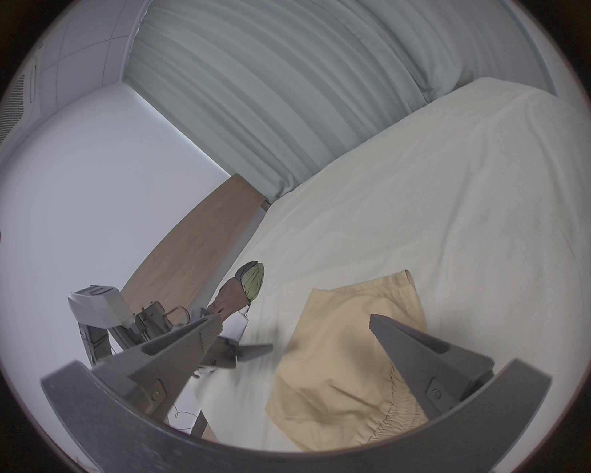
the spot at (x=322, y=363) depth: 19.7 centimetres
camera-to-spot at (x=186, y=216) distance: 101.6 centimetres
camera proximity the spot at (x=157, y=270) vs the spot at (x=233, y=140): The spot at (x=157, y=270)
range the spot at (x=157, y=270) to the spot at (x=290, y=135): 127.1 centimetres
depth reading for the spot at (x=290, y=135): 104.8 centimetres
measured depth of the spot at (x=351, y=216): 45.6 centimetres
depth of the spot at (x=397, y=262): 24.8 centimetres
real distance the spot at (x=186, y=216) to the spot at (x=351, y=216): 110.5 centimetres
